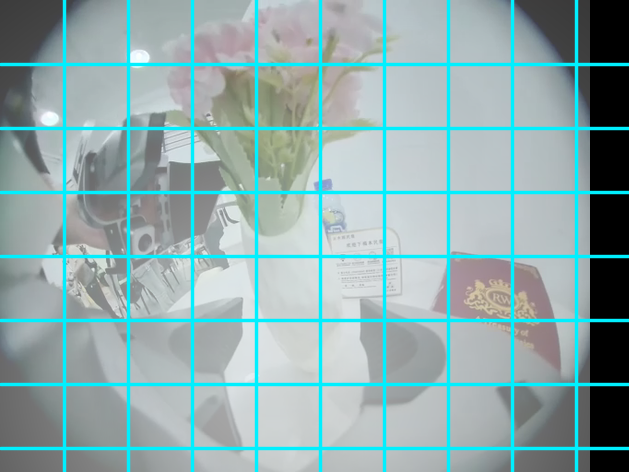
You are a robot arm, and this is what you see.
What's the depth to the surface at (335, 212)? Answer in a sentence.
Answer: Relative to the camera, the surface at (335, 212) sits at a depth of 280 millimeters.
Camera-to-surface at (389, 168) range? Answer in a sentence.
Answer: From the lens, the surface at (389, 168) is about 258 millimeters away.
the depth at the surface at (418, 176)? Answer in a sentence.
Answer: From the viewpoint of this photo, the surface at (418, 176) is 210 millimeters away.
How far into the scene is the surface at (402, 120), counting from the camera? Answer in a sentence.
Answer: The distance from the camera to the surface at (402, 120) is 188 millimeters.
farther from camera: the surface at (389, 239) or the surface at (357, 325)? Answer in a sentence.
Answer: From the camera's viewpoint, the farther of the surface at (389, 239) and the surface at (357, 325) is the surface at (389, 239).
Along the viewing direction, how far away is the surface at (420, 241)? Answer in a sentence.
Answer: The z-distance from the camera to the surface at (420, 241) is 242 millimeters.
